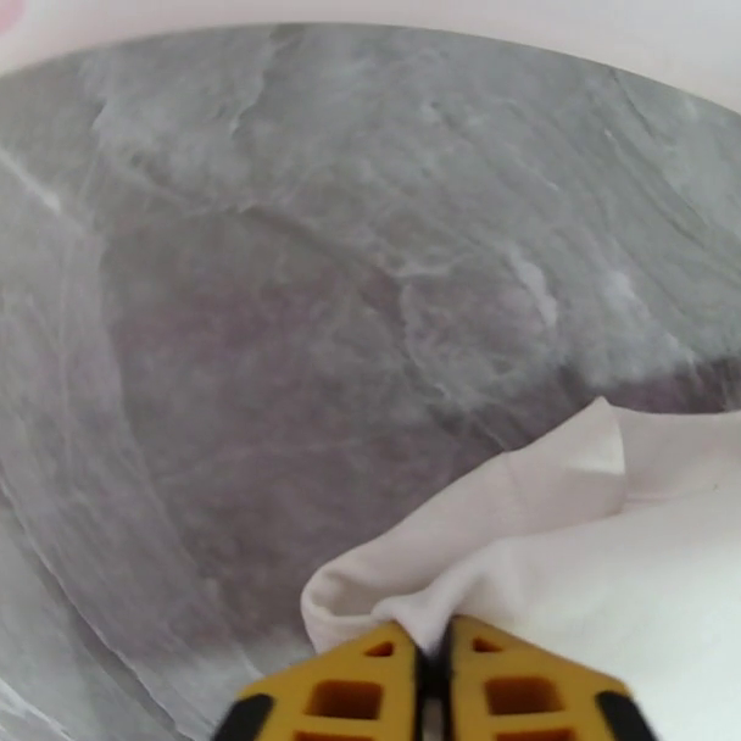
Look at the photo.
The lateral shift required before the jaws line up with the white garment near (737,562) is 7.8 centimetres right.
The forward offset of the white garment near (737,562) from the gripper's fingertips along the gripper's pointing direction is 1.8 centimetres.
